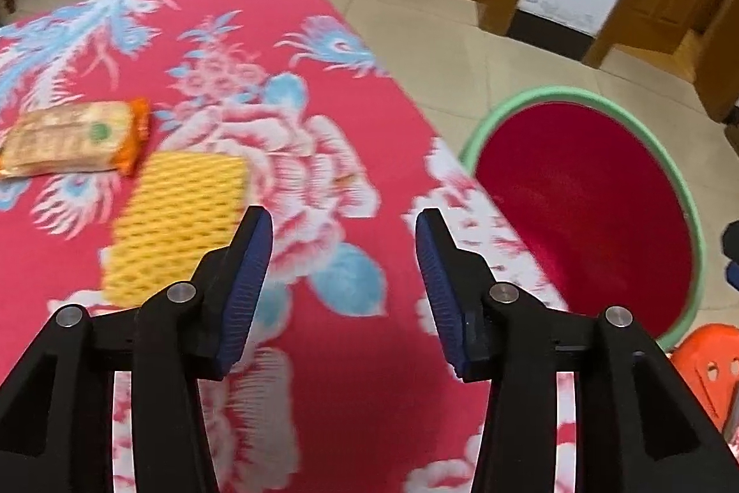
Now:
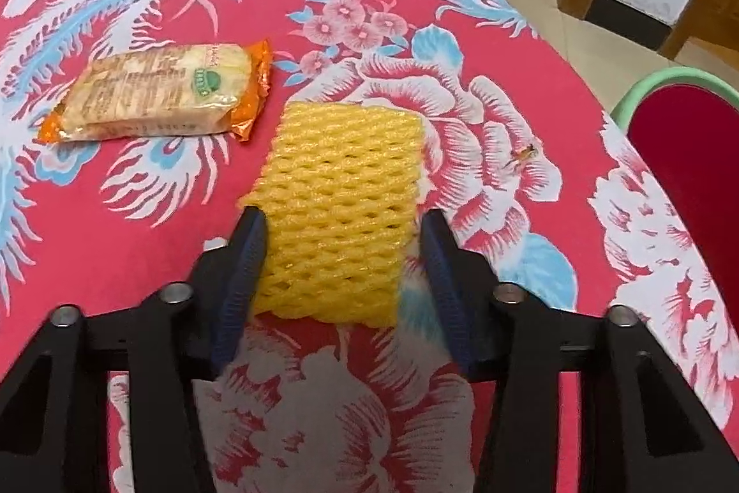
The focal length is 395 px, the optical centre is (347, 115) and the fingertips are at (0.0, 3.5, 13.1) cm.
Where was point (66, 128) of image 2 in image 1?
[6, 167]
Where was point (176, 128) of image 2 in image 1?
[82, 167]
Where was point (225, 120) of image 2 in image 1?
[113, 161]
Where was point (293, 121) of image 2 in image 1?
[153, 166]
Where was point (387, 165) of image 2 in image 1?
[217, 197]
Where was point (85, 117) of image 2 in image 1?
[18, 159]
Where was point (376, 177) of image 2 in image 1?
[208, 206]
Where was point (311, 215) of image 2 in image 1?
[161, 234]
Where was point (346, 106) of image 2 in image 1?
[193, 153]
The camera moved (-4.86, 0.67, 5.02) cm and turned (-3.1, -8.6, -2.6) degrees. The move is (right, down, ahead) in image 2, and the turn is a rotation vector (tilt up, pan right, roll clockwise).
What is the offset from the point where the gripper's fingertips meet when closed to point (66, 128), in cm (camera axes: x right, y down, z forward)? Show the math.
In image 1: (6, 167)
Lens distortion: too large to triangulate
Estimated depth ≈ 13.8 cm
Right of the camera ≈ -12.0 cm
Down from the camera ≈ 0.5 cm
Offset = (right, down, depth) - fingertips = (-12.0, 0.5, 13.8) - (0.0, 3.5, 13.1) = (-12.0, -3.0, 0.7) cm
Between the fingers? no
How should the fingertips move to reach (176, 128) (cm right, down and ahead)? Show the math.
In image 1: (82, 167)
Lens distortion: too large to triangulate
Estimated depth ≈ 14.9 cm
Right of the camera ≈ -6.9 cm
Down from the camera ≈ 0.5 cm
Offset = (right, down, depth) - fingertips = (-6.9, 0.5, 14.9) - (0.0, 3.5, 13.1) = (-6.9, -3.0, 1.8) cm
Between the fingers? no
